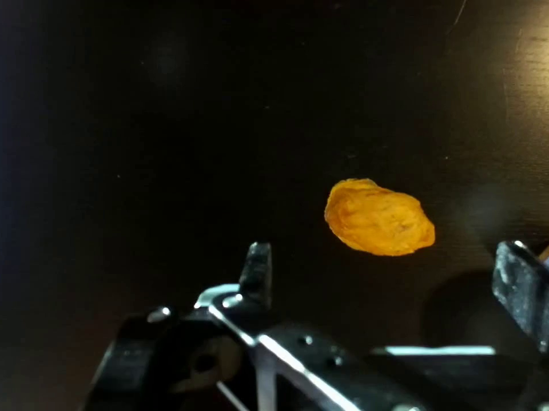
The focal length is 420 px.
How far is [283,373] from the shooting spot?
90 mm

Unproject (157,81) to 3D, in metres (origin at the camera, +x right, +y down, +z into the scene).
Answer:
(-0.102, -0.109, 0.380)

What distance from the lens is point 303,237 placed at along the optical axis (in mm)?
376

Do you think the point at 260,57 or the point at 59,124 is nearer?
the point at 260,57

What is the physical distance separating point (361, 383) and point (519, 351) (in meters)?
0.353

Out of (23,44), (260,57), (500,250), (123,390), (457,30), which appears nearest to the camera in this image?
(123,390)

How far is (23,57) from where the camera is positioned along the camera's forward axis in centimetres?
40.6

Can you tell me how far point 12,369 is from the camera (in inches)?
19.10

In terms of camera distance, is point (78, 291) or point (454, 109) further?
point (78, 291)

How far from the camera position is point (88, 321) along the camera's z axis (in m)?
0.450

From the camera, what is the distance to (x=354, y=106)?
1.124 feet

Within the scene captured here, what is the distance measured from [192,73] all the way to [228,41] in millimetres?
42

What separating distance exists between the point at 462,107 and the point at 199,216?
0.808 feet

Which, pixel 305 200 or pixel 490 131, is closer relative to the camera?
pixel 490 131

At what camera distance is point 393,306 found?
36.9cm

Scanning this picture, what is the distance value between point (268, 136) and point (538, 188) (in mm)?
225

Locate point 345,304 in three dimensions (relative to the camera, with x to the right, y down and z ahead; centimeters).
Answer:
(6.5, 9.1, 38.0)

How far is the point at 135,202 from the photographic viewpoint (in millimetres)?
410

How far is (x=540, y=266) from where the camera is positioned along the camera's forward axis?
128mm

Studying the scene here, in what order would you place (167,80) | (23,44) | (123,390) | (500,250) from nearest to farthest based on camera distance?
(123,390) < (500,250) < (167,80) < (23,44)

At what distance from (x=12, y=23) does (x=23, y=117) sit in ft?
0.276

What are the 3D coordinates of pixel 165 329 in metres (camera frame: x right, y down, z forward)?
(-0.026, 0.030, 0.104)

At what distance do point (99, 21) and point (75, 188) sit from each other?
0.156 metres
